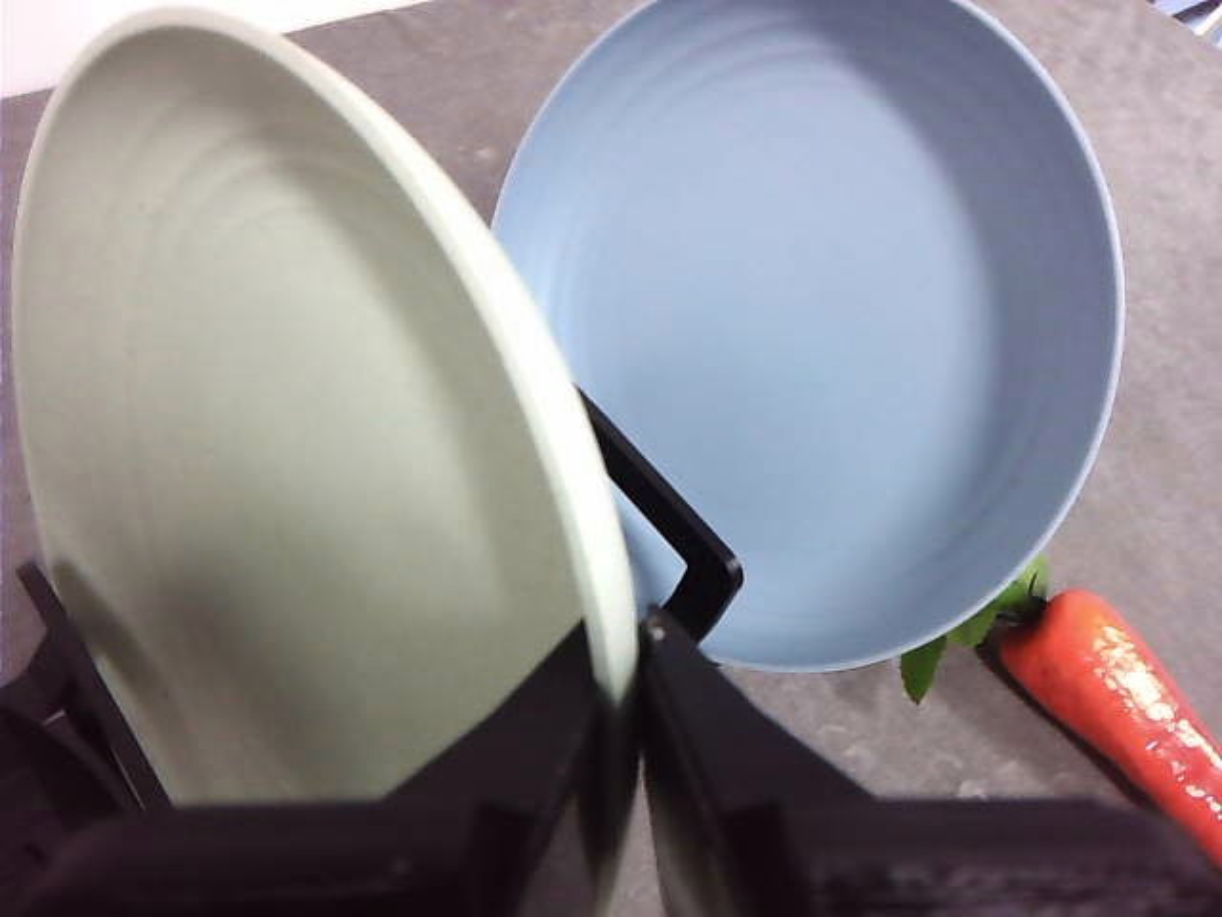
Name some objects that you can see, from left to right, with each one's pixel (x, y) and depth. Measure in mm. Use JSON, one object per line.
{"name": "light blue plate", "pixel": [848, 274], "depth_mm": 260}
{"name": "orange toy carrot", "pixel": [1077, 658], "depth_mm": 296}

